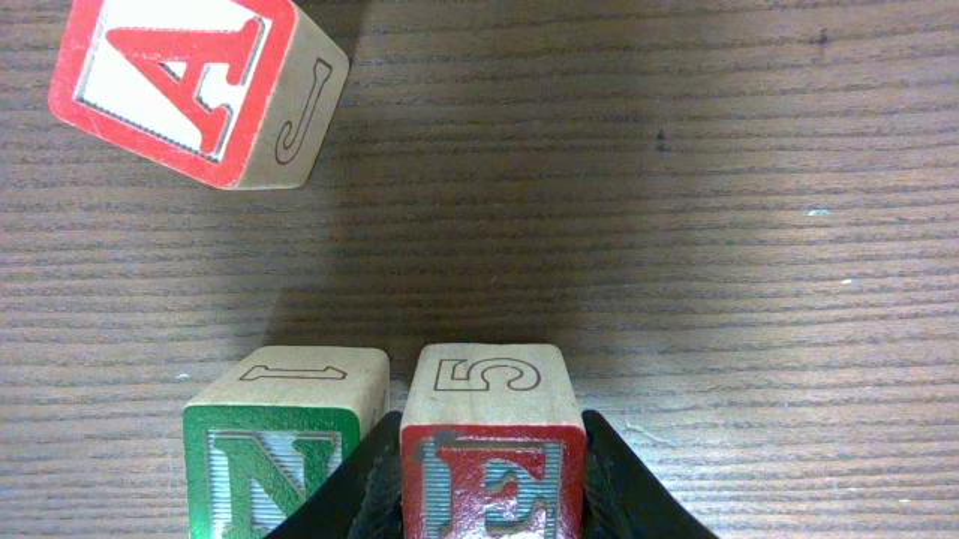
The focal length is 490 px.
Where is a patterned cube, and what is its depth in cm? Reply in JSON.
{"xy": [495, 433], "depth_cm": 7.3}
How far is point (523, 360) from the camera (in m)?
0.094
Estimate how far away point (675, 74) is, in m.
0.100
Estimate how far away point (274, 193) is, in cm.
10.3
